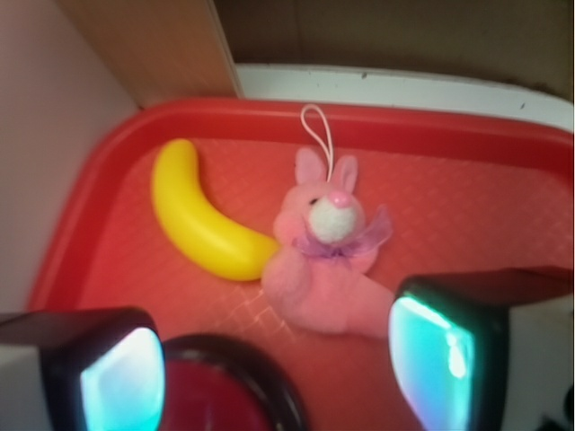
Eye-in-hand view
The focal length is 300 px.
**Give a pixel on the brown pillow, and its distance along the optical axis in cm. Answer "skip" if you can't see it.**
skip

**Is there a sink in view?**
no

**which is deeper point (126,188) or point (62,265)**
point (126,188)

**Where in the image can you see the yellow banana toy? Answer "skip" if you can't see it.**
(198,215)

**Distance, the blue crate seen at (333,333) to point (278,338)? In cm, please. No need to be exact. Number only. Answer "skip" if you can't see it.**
skip

